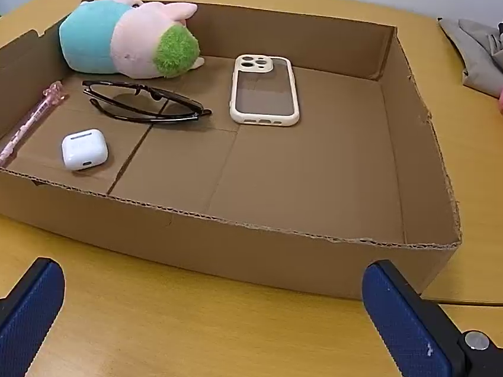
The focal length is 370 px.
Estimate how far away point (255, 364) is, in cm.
20.1
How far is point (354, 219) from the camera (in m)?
0.28
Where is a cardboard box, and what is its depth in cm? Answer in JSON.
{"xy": [301, 205], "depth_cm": 29.7}
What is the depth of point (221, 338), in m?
0.22
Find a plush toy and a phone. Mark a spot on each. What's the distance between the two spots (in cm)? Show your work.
Plush toy: at (130, 36), depth ≈ 40.3 cm
Phone: at (262, 82), depth ≈ 43.0 cm
Difference in the image plane ≈ 16.4 cm
Depth difference = 43.0 - 40.3 = 2.7 cm
Total distance = √(difference in the image plane² + depth difference²) = √(16.4² + 2.7²) = 16.6 cm
